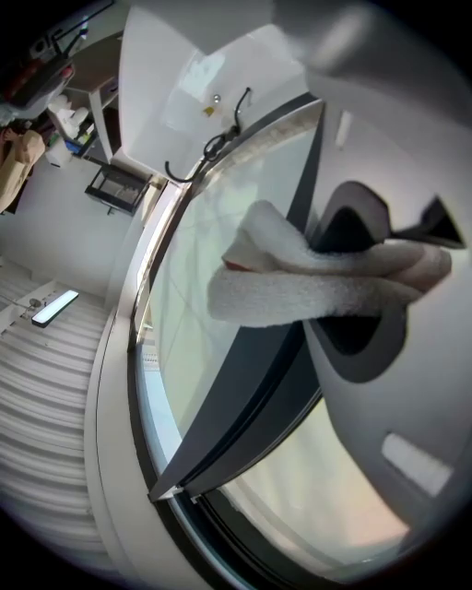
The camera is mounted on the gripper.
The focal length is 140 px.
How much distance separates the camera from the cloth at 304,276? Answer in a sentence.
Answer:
Seen from the camera, the cloth at 304,276 lies at a depth of 76 millimetres.
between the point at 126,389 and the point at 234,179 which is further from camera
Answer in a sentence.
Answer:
Between the point at 126,389 and the point at 234,179, the more distant from the lens is the point at 126,389.
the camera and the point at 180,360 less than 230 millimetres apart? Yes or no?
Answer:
no
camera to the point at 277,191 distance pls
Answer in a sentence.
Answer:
In this image, the depth of the point at 277,191 is roughly 335 millimetres.
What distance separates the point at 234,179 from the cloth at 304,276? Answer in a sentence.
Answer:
The direct distance between the point at 234,179 and the cloth at 304,276 works out to 769 millimetres.
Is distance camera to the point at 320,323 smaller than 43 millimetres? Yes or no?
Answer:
no
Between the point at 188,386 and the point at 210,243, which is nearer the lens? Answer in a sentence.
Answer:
In this photo, of the point at 210,243 and the point at 188,386, the one closer to the camera is the point at 188,386.
